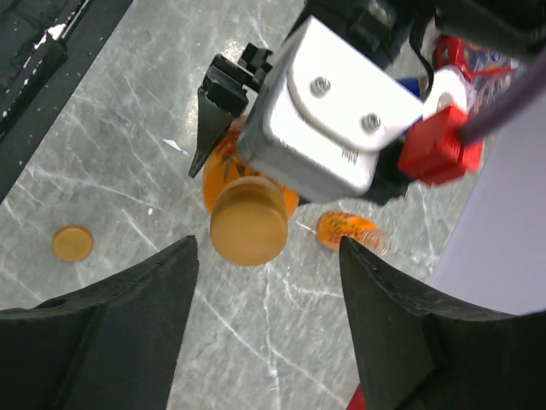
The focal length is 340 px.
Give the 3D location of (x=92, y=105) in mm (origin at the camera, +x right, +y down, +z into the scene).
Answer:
(-207, -108, 368)

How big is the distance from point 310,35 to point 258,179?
9.2 cm

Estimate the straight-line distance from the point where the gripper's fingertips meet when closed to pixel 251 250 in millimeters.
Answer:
25

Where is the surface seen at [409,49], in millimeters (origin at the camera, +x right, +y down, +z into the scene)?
(228, -269, 582)

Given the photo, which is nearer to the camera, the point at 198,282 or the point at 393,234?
the point at 198,282

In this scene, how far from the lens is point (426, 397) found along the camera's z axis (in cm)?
6.5

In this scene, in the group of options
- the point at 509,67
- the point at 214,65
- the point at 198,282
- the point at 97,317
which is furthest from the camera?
the point at 509,67

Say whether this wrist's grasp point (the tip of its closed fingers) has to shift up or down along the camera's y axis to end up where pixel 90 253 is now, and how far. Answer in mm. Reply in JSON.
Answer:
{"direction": "down", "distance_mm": 40}

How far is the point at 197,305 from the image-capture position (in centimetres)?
46.3

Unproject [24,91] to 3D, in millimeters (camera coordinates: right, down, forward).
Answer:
(-260, -113, 338)

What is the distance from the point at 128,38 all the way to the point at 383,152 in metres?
0.375

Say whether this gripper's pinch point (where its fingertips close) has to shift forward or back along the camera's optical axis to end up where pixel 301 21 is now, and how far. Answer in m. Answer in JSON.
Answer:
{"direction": "forward", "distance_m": 0.022}

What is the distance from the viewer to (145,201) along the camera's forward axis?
0.410 metres

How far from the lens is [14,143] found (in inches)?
13.54

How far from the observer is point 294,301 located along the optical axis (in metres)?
0.544

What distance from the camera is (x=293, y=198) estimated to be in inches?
8.22

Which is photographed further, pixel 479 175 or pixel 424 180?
pixel 479 175

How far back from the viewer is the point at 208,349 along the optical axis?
1.579ft

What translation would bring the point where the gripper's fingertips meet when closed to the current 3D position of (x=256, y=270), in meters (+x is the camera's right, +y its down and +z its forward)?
(-0.029, 0.082, 0.351)

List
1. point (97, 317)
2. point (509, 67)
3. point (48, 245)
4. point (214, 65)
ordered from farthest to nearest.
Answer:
1. point (509, 67)
2. point (48, 245)
3. point (214, 65)
4. point (97, 317)

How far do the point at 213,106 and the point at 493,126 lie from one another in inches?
4.50

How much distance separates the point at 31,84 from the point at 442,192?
2.257 feet

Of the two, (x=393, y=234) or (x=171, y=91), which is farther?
(x=393, y=234)

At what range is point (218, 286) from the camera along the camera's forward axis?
47.5 centimetres

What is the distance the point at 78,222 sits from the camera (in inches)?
14.88

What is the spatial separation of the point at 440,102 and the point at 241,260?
17.42 inches

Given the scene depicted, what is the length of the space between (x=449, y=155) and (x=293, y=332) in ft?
1.676
